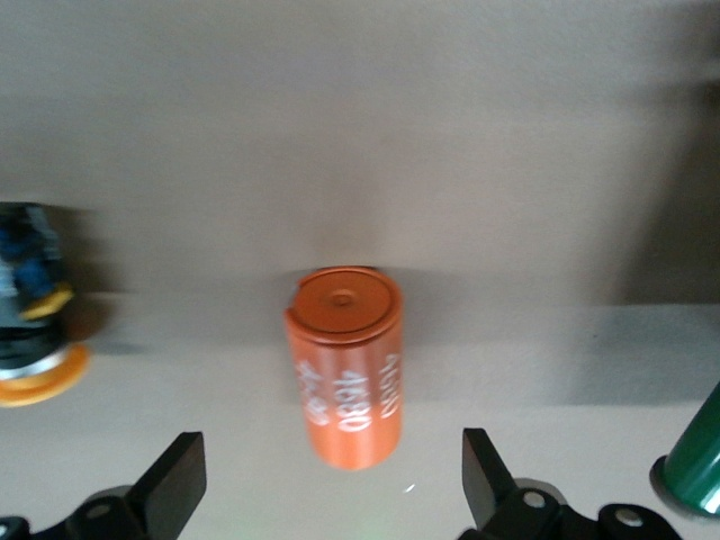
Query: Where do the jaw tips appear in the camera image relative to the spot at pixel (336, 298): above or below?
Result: Below.
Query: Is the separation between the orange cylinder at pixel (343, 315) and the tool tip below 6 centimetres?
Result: Yes.
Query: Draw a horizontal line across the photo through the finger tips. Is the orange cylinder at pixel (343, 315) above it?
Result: Yes.
